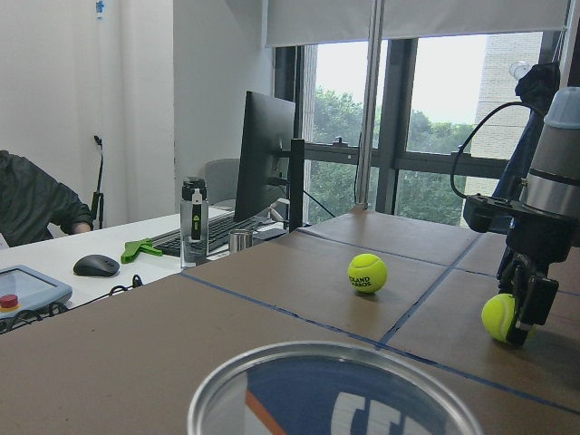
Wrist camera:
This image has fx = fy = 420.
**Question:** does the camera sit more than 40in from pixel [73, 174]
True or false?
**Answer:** True.

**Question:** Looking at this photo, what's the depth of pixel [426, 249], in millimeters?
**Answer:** 1013mm.

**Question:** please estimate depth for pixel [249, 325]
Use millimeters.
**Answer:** 601mm.

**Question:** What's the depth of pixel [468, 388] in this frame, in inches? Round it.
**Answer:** 19in.

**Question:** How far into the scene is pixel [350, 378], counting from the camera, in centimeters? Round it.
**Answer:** 49cm.

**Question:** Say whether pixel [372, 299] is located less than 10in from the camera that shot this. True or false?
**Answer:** False.

